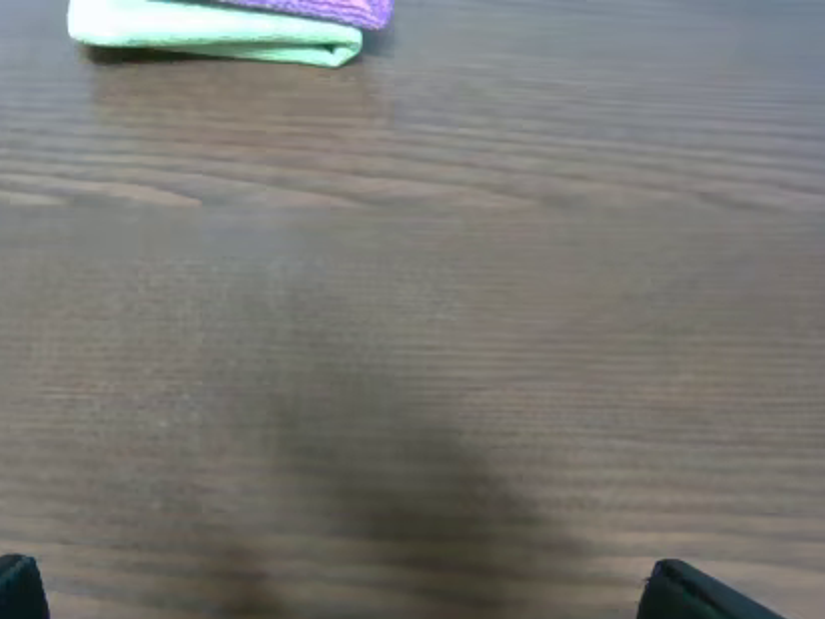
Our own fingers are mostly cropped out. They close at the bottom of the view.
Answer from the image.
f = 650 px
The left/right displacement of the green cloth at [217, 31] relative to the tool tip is 6.2 cm to the left.
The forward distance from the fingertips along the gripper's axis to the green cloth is 31.1 cm.
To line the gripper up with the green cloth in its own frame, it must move 7.9 cm up.
